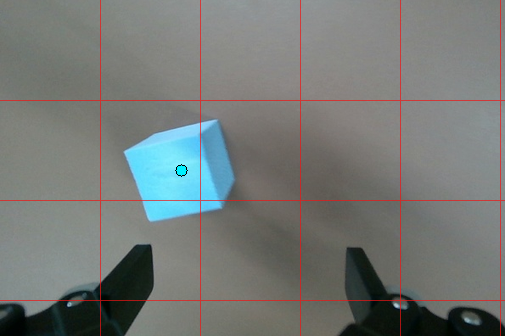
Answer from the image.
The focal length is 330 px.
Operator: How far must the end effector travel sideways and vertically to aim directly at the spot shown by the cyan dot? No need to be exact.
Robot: 6 cm left, then 2 cm up.
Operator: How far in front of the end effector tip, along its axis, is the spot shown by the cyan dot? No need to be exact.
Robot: 8 cm.
